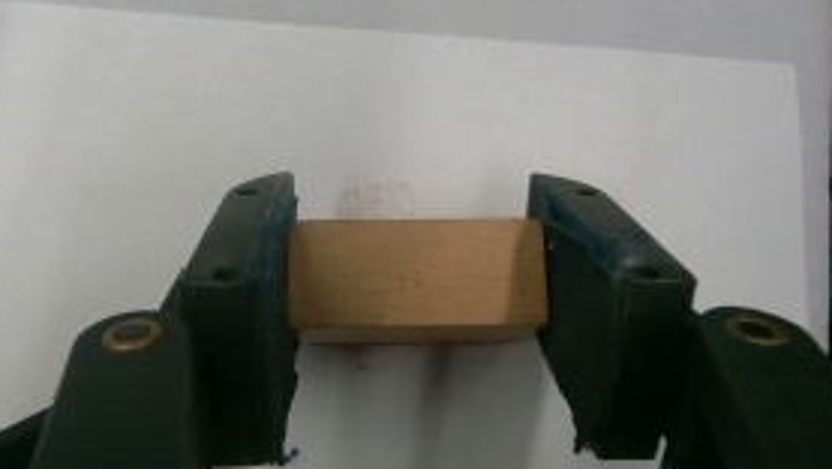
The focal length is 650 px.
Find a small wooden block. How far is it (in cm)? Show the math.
Position in the image: (397, 281)
Endpoints: (417, 220), (417, 341)
Size in the image = 341 - 220 = 121 px
Physical size ≈ 1.8 cm
Distance = focal length · physical size / size in the image = 650 · 1.8 / 121 = 9.7 cm
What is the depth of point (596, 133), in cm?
11.8
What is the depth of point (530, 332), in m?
0.103
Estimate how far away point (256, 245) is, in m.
0.082
